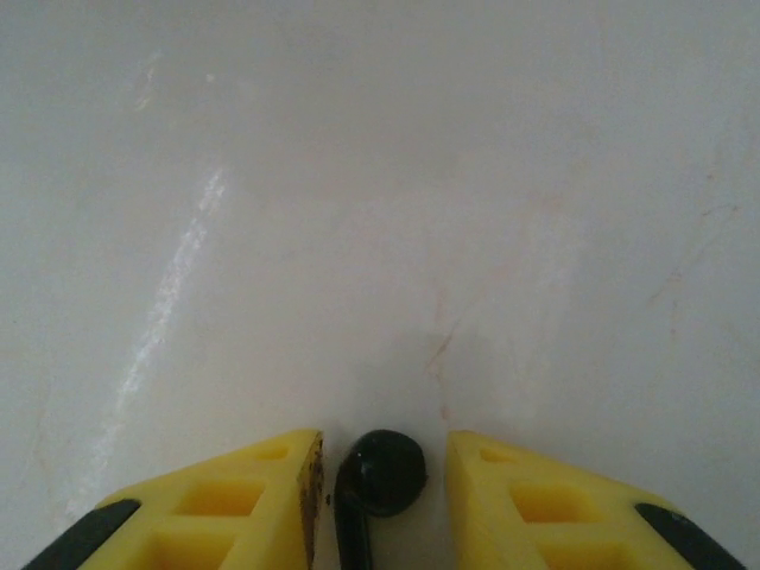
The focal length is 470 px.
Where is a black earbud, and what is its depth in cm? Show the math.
Position in the image: (381, 480)
Opposite edges: (338, 542), (407, 437)
Span in pixels = sqrt((407 - 338)**2 + (542 - 437)**2) = 126 px
Real span ~ 2.4 cm
Depth = focal length * real span / span in pixels = 470 * 2.4 / 126 = 9.0 cm
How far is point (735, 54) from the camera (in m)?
0.106
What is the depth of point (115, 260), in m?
0.109
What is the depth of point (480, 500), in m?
0.065
